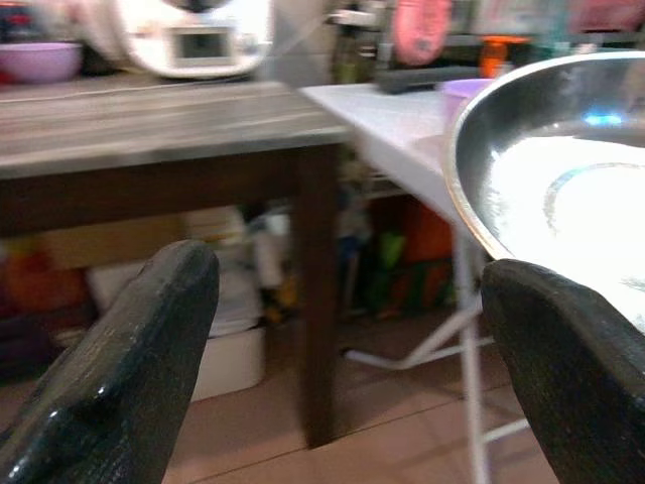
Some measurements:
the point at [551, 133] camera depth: 0.21 m
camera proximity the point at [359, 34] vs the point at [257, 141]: The point at [257, 141]
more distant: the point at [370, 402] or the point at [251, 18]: The point at [370, 402]
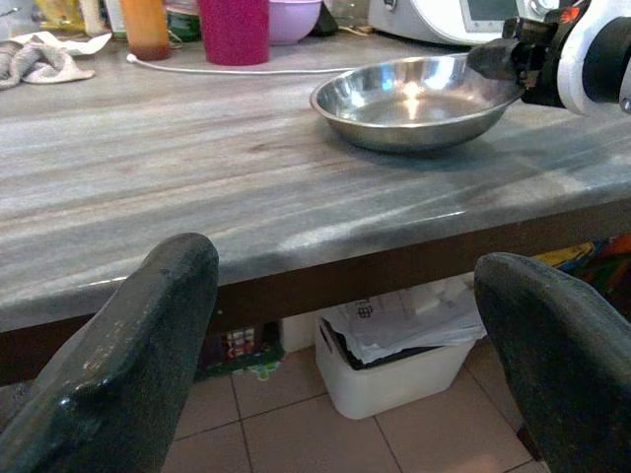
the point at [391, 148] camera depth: 0.28 m
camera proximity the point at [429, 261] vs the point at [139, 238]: The point at [139, 238]
